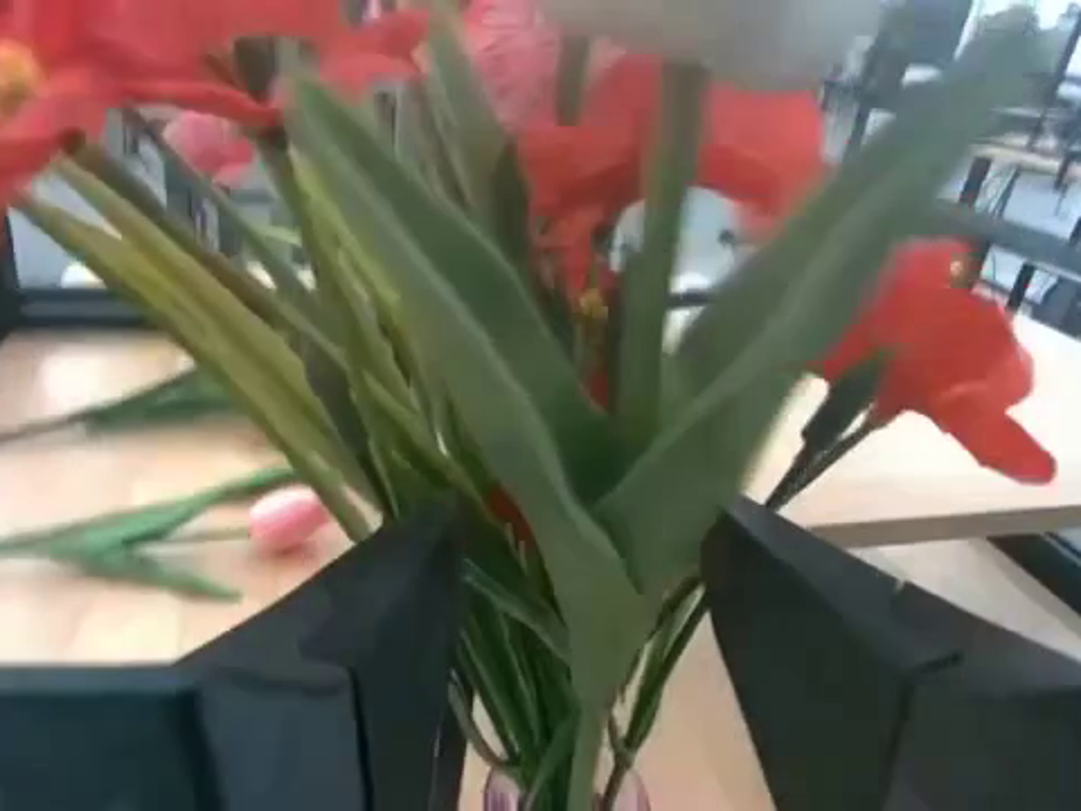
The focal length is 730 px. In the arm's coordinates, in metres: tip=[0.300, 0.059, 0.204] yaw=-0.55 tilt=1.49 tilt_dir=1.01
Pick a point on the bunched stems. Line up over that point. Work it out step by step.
Bunched stems: at (611, 541)
Spot straight below the gripper: (586, 523)
Offset right in the picture ≈ 0.002 m
Offset up in the picture ≈ -0.011 m
Picture right, in the arm's axes = (cos(yaw), sin(yaw)) = (cos(-0.55), sin(-0.55)) = (0.853, -0.523)
Picture up, in the arm's axes = (-sin(yaw), cos(yaw)) = (0.523, 0.853)
Move = offset right × picture right + offset up × picture up = 0.002 × (0.853, -0.523) + (-0.011) × (0.523, 0.853) = (-0.004, -0.010) m
New position = tip + move = (0.300, 0.059) + (-0.004, -0.010) = (0.296, 0.049) m
Distance to move = √((-0.004)² + (-0.010)²) = 0.011 m
Lined up already (within 0.02 m)? 0.011 < 0.02, so yes
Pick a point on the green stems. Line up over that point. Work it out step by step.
Green stems: at (573, 487)
Spot straight below the gripper: (586, 523)
Offset right in the picture ≈ -0.004 m
Offset up in the picture ≈ -0.009 m (measured in the arm's xy plane; from this camera angle, the point appears above the landing spot)
Picture right, in the arm's axes = (cos(yaw), sin(yaw)) = (cos(-0.55), sin(-0.55)) = (0.853, -0.523)
Picture up, in the arm's axes = (-sin(yaw), cos(yaw)) = (0.523, 0.853)
Move = offset right × picture right + offset up × picture up = -0.004 × (0.853, -0.523) + (-0.009) × (0.523, 0.853) = (-0.008, -0.006) m
New position = tip + move = (0.300, 0.059) + (-0.008, -0.006) = (0.292, 0.053) m
Distance to move = √((-0.008)² + (-0.006)²) = 0.010 m
Lined up already (within 0.02 m)? 0.010 < 0.02, so yes
